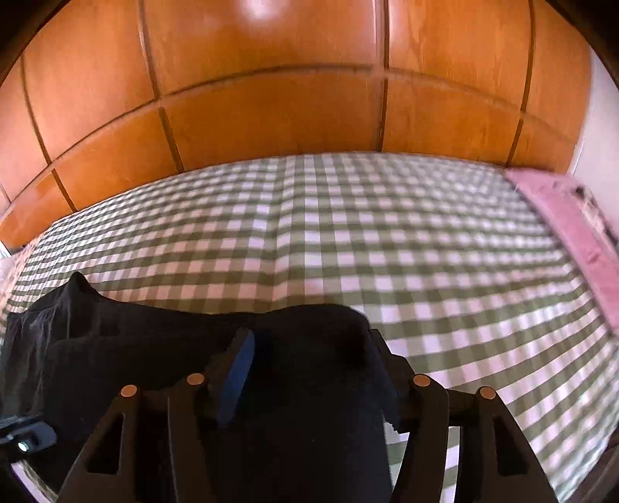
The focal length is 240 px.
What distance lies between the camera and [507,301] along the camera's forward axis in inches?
6.68

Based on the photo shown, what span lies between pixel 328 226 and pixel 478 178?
0.296 metres

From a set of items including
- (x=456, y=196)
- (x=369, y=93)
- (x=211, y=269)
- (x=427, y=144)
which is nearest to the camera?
(x=211, y=269)

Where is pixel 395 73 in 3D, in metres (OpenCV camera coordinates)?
(0.152, -0.329, 0.284)

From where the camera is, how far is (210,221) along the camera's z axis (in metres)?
0.260

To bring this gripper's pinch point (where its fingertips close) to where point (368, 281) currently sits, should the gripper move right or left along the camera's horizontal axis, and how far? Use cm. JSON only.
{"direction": "right", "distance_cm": 5.1}

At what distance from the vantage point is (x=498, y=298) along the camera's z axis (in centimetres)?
17.3

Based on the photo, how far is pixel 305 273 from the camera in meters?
0.204

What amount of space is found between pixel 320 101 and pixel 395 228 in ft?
0.875

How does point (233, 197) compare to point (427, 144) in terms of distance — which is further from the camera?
point (427, 144)

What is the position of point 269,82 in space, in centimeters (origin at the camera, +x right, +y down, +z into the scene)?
(-5.9, -30.0, 29.9)

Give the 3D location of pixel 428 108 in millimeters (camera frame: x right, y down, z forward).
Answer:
(227, -295, 329)

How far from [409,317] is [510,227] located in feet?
0.727

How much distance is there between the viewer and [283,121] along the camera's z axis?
356 mm

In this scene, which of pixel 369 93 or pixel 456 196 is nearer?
pixel 456 196

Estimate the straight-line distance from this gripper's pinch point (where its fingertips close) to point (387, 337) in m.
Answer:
0.070

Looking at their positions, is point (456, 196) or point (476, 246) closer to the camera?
point (476, 246)

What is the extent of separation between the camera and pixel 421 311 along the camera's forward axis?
0.175 metres

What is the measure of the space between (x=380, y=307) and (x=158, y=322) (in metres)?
0.175

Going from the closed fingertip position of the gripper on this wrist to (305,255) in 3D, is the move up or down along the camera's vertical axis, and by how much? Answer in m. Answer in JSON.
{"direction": "up", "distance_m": 0.047}

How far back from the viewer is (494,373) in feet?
0.429

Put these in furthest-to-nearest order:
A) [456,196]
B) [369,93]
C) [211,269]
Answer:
[369,93] → [456,196] → [211,269]

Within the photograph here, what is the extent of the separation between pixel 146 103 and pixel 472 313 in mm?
566

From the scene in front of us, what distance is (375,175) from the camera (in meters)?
0.303

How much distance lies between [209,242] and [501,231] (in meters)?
0.354

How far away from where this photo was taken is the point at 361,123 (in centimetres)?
36.3

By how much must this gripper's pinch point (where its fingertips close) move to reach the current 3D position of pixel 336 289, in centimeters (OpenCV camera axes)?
(2.3, -1.8, 6.4)
